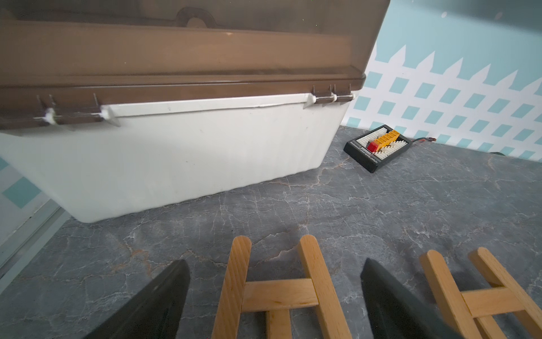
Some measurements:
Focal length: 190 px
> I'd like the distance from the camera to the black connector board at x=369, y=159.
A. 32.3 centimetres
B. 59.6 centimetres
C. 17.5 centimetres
A
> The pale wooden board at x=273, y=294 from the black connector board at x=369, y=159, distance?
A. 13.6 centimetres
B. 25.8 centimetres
B
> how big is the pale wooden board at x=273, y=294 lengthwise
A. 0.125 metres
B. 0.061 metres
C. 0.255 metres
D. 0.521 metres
B
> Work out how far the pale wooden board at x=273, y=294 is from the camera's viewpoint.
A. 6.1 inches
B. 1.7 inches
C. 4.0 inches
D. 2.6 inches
A
